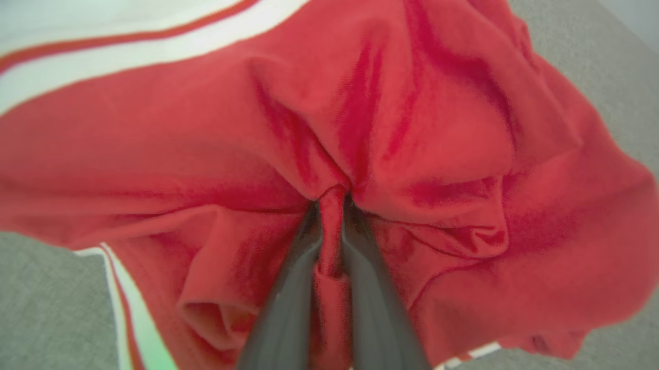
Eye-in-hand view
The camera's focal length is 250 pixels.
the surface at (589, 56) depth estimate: 5 inches
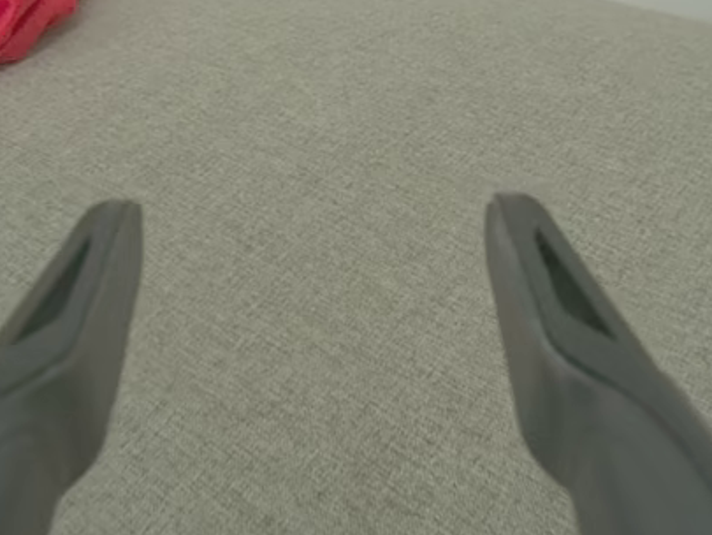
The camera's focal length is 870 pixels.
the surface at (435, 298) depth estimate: 9 inches
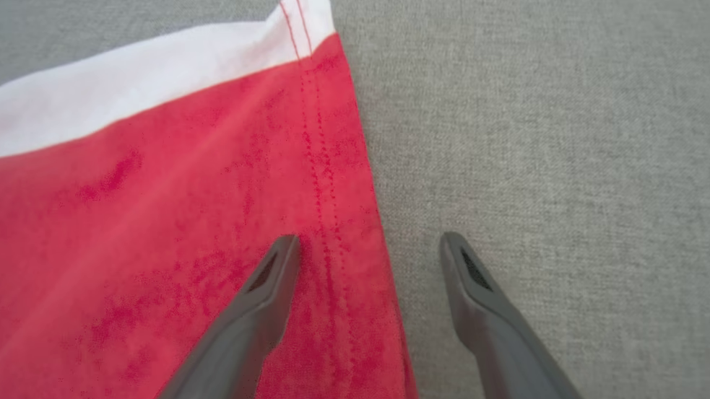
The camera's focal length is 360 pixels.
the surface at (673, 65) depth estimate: 5 inches
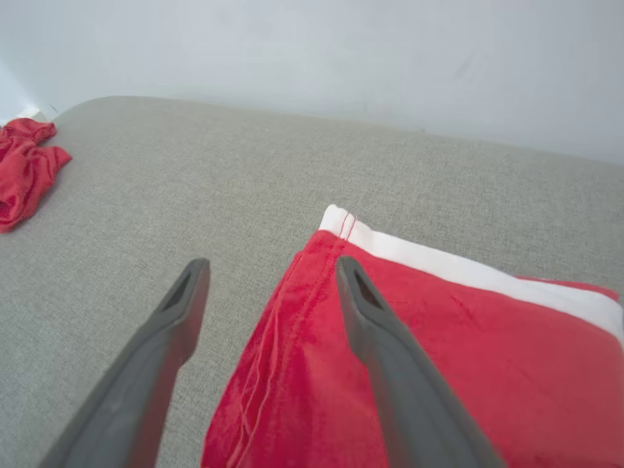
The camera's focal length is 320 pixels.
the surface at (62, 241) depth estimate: 11 inches
